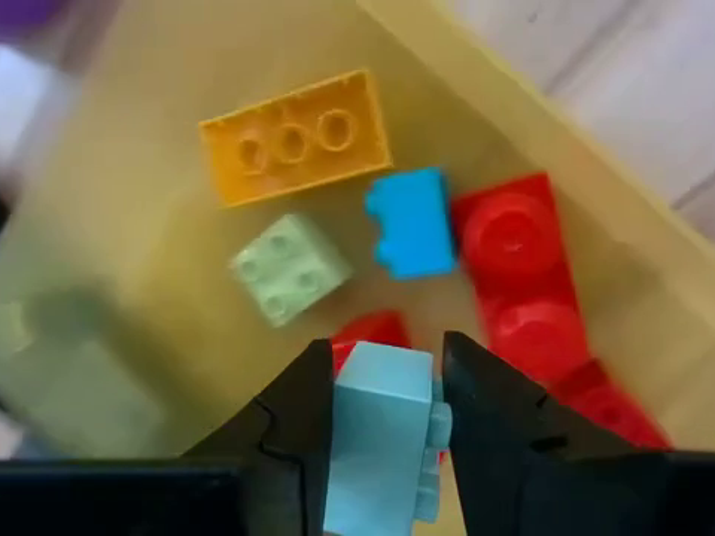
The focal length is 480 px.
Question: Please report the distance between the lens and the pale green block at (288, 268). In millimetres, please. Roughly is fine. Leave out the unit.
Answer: 174

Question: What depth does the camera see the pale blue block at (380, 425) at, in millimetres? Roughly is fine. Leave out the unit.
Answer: 90

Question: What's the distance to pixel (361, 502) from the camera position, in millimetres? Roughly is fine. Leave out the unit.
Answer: 93

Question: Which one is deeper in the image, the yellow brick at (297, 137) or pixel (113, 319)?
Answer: pixel (113, 319)

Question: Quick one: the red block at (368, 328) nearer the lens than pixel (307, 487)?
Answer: no

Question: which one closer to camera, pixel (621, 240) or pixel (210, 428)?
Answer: pixel (621, 240)

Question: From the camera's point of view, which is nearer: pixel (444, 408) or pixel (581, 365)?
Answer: pixel (444, 408)

